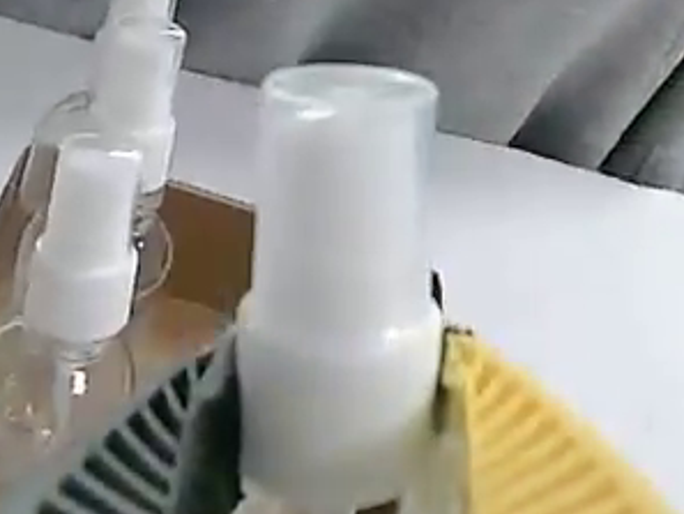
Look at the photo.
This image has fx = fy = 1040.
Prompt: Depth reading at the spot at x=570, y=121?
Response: Maybe 56.2 centimetres.

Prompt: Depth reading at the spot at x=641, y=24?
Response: Maybe 50.8 centimetres.

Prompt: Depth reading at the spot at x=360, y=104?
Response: Maybe 10.9 centimetres.

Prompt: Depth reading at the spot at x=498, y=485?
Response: Maybe 10.0 centimetres.

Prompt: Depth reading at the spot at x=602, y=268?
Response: Maybe 50.1 centimetres.

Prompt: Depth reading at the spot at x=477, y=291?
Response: Maybe 45.5 centimetres.

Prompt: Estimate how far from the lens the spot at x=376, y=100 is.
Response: Depth: 11.0 centimetres.

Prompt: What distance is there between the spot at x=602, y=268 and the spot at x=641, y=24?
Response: ~12.4 centimetres

